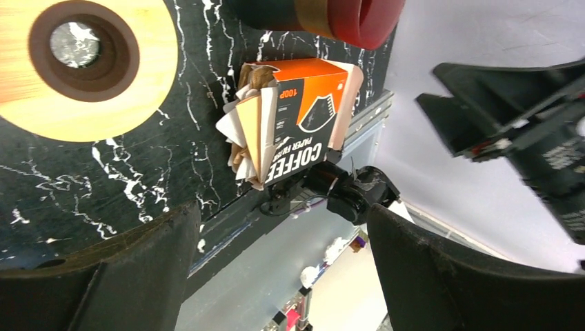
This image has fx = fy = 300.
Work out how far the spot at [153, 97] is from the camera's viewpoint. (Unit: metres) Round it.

Approx. 0.23 metres.

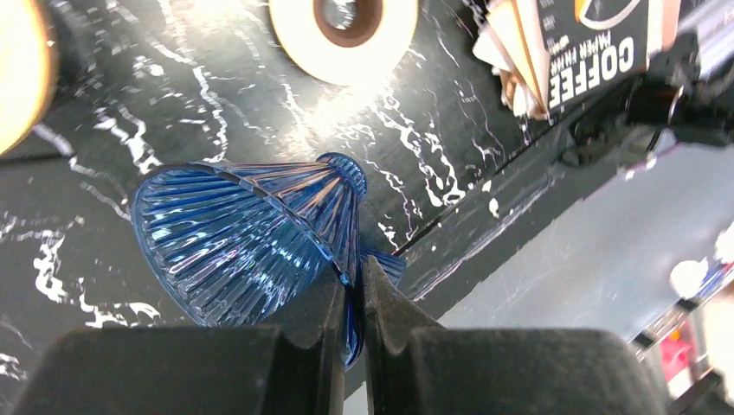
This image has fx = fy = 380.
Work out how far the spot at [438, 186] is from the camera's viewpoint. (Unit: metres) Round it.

Approx. 0.42 metres.

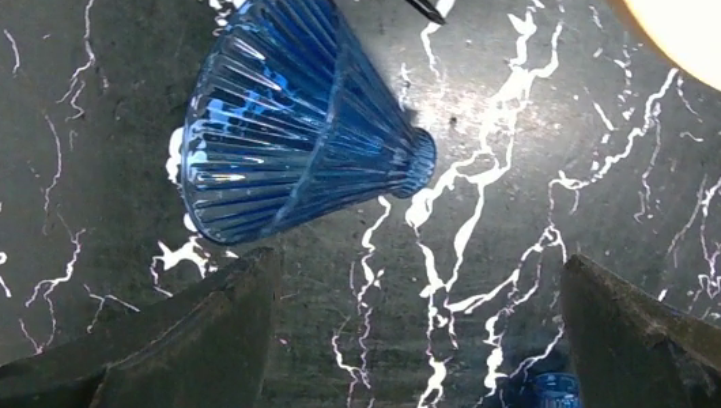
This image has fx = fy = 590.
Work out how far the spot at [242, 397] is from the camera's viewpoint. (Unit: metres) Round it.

Approx. 0.13 metres.

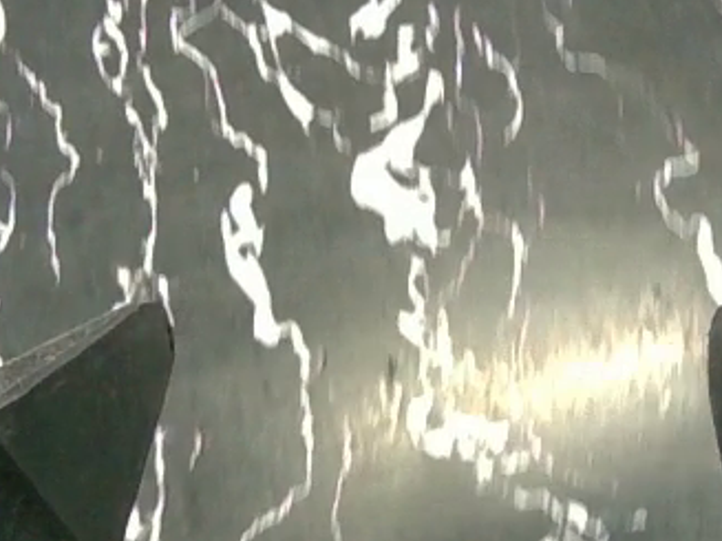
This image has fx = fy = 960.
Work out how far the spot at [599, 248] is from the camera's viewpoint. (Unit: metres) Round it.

Approx. 0.30 metres.

